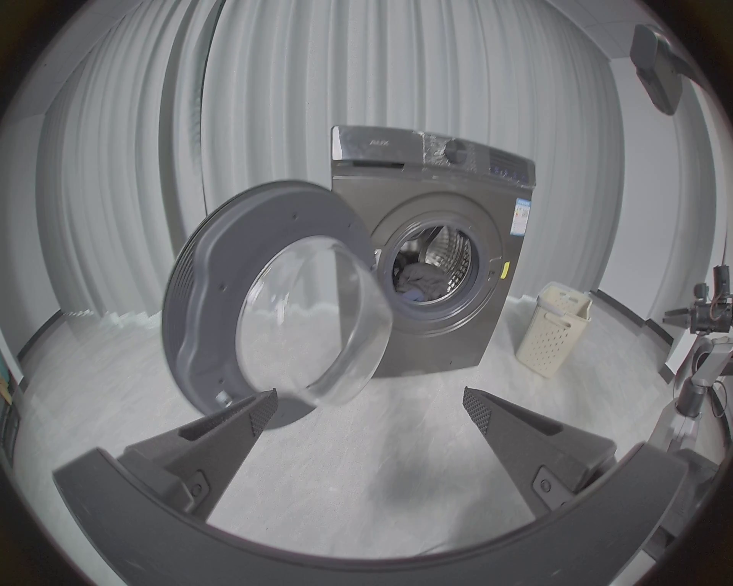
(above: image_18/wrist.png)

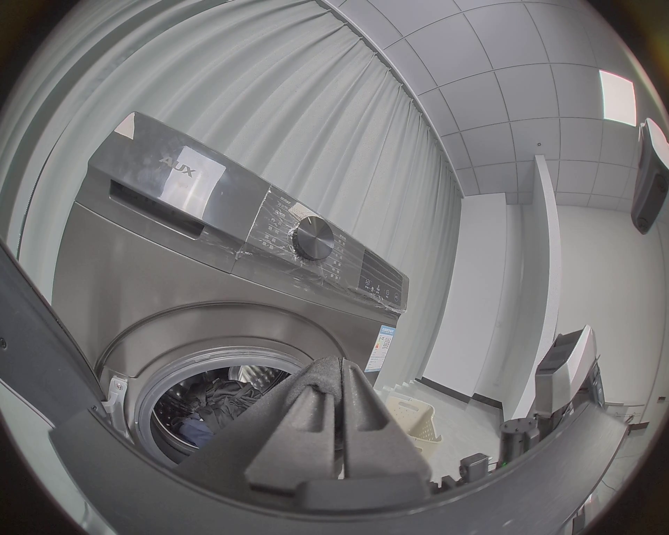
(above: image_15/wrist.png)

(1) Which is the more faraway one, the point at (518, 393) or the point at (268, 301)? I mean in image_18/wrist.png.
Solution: Ranking the point at (518, 393) and the point at (268, 301) by depth, the farther comes out as the point at (518, 393).
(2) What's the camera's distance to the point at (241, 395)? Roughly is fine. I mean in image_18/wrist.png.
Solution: The camera's distance to the point at (241, 395) comes out to 23 centimeters.
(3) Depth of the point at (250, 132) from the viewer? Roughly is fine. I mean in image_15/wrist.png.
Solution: The point at (250, 132) appears at a camera distance of 63 centimeters.
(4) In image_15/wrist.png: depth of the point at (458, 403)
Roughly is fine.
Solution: Relative to the camera, the point at (458, 403) sits at a depth of 151 centimeters.
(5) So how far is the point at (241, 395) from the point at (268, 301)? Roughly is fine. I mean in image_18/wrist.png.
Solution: The estimated distance from the point at (268, 301) to the point at (241, 395) is 14 centimeters.
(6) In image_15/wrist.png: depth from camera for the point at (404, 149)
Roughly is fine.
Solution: The point at (404, 149) lies at roughly 134 centimeters from the camera.
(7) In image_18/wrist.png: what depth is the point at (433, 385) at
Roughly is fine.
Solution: The point at (433, 385) appears at a camera distance of 73 centimeters.
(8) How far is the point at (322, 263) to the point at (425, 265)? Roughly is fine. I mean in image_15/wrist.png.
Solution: In the real scene, the point at (322, 263) and the point at (425, 265) are separated by 170 centimeters, point to point.
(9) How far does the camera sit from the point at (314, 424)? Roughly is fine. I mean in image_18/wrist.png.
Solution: In camera coordinates, the point at (314, 424) has a depth of 58 centimeters.
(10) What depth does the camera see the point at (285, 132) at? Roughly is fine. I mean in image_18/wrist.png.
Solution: The point at (285, 132) is at a depth of 72 centimeters.
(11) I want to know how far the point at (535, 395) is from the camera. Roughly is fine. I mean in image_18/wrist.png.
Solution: The depth of the point at (535, 395) is 62 centimeters.
